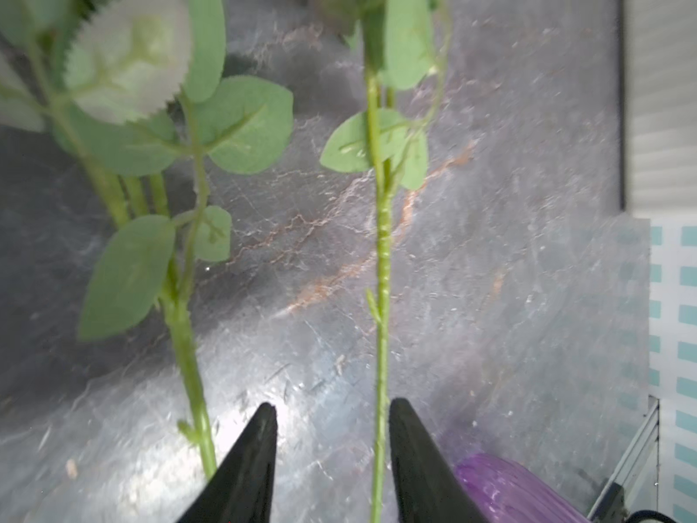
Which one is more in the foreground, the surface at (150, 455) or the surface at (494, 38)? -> The surface at (150, 455)
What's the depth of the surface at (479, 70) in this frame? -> 0.214 metres
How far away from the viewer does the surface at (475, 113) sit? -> 0.214 metres
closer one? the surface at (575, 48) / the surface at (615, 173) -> The surface at (575, 48)
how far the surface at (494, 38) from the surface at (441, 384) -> 0.242 metres
